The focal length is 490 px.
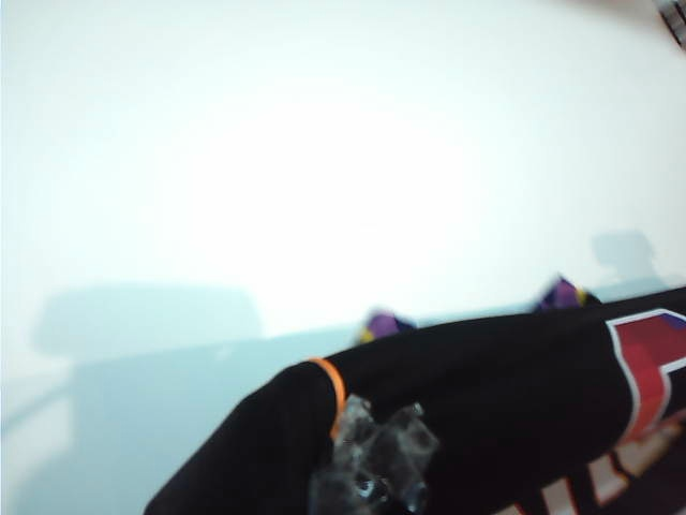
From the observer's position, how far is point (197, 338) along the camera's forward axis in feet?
0.71

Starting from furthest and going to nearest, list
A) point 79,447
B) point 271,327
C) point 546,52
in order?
point 546,52 > point 271,327 > point 79,447

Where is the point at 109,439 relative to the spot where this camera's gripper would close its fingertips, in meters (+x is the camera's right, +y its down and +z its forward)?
(-0.084, 0.032, 0.094)

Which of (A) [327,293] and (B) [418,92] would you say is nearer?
(A) [327,293]

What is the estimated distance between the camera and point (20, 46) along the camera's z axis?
222 mm

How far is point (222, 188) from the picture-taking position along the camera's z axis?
0.25 metres

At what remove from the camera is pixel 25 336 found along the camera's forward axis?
0.612 feet

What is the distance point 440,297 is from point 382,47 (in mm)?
186

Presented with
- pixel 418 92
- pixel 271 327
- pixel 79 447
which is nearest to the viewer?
pixel 79 447

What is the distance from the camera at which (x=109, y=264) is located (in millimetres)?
210

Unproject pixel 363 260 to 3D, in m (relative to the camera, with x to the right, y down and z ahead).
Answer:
(0.007, 0.001, 0.279)

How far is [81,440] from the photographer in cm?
18.4

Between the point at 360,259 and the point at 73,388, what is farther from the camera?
the point at 360,259

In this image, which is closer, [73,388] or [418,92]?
[73,388]

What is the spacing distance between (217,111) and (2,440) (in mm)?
178

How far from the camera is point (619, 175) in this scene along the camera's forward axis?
463mm

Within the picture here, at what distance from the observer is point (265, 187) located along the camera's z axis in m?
0.26

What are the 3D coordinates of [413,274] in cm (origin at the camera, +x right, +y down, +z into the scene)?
(3.7, 0.9, 29.4)

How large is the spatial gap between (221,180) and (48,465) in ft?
0.47

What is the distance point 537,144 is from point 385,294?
0.736 ft

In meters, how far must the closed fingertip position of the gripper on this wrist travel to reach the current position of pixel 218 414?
0.13

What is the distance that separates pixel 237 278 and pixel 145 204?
0.05 metres

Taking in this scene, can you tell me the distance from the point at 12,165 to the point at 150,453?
132 millimetres

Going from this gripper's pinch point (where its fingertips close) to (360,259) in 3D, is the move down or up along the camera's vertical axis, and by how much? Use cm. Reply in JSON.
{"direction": "up", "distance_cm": 3.8}

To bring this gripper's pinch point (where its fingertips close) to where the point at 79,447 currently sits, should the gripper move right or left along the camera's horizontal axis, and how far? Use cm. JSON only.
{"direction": "left", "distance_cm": 9.3}

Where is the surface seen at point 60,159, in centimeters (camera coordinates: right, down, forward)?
(-12.8, -4.4, 21.4)

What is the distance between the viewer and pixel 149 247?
221 mm
